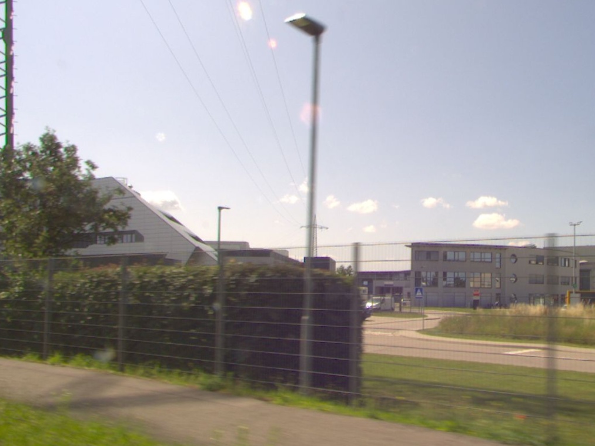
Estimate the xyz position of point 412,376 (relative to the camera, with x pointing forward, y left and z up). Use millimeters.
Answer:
(14053, -2875, -3721)

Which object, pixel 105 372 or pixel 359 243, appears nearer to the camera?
pixel 359 243

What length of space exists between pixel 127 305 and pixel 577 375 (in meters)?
12.1

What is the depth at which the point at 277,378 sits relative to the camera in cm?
924

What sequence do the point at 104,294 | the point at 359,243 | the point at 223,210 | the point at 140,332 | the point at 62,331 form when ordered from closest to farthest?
1. the point at 359,243
2. the point at 140,332
3. the point at 104,294
4. the point at 62,331
5. the point at 223,210

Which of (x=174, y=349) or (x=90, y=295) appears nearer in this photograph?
(x=174, y=349)

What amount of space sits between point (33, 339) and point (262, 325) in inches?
269

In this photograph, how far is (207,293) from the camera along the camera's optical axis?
9.80 metres

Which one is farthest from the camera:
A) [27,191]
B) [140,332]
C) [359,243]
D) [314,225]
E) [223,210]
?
[223,210]

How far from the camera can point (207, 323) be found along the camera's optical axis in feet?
32.0

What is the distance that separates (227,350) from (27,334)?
23.3 feet

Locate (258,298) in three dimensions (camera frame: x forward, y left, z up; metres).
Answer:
(9.26, 0.59, -1.15)

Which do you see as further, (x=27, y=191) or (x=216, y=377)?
(x=27, y=191)

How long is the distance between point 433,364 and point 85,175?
456 inches

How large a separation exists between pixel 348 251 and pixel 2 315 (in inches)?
411

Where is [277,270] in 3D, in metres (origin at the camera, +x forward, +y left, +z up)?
(9.28, 0.29, -0.73)

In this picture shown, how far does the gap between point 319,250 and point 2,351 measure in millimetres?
8862

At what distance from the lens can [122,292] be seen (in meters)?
10.8

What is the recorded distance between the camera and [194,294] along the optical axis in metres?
10.1

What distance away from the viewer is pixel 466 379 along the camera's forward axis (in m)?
13.6

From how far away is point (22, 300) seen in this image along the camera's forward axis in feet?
44.7

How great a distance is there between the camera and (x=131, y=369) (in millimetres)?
10344

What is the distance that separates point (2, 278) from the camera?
13.7m
